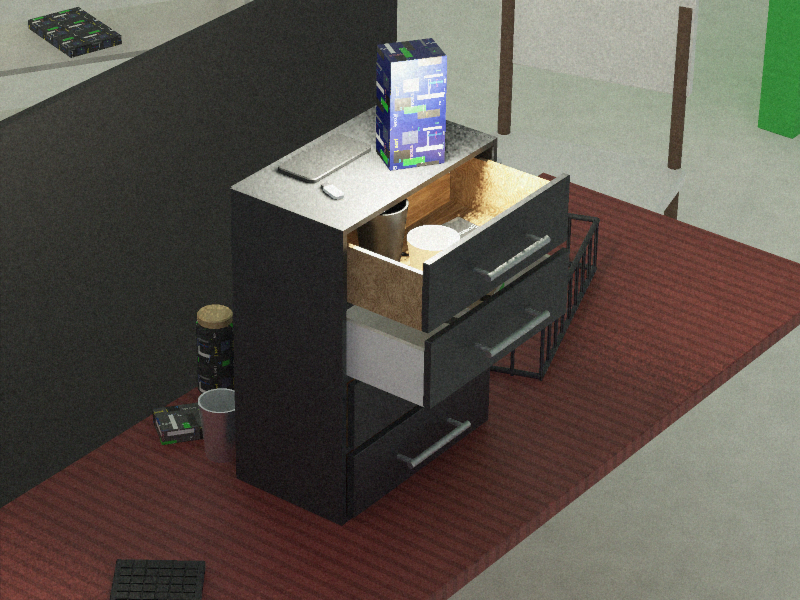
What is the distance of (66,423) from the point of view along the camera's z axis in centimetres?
461.5

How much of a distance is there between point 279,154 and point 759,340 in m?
1.00

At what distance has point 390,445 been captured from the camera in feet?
12.96

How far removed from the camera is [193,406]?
4.17 meters

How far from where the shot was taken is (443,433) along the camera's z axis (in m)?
4.07

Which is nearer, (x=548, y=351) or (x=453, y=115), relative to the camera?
(x=548, y=351)

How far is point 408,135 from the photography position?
12.538ft

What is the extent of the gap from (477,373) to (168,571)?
53.2 cm

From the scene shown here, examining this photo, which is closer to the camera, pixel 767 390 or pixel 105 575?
pixel 105 575

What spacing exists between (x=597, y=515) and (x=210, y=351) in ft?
4.06

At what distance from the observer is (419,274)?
364.5 centimetres

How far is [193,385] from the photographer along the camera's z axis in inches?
192.35

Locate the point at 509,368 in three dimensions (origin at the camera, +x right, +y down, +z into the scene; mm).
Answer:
(180, 112, 4307)

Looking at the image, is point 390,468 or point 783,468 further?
point 783,468

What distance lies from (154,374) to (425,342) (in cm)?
119.4

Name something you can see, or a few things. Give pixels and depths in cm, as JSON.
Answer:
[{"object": "jar", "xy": [215, 348], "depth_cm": 418.3}]

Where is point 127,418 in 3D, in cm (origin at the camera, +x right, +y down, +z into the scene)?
(-49.4, 21.5, 475.4)

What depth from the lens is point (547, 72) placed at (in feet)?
22.71
